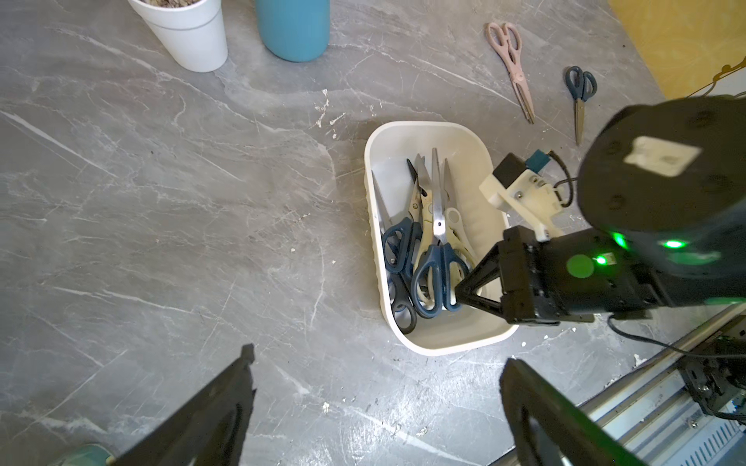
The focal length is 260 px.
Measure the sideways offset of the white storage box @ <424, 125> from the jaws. 0.060 m right
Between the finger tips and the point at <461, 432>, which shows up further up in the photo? the finger tips
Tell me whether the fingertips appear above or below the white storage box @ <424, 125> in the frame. below
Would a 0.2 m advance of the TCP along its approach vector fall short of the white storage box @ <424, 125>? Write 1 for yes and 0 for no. 1
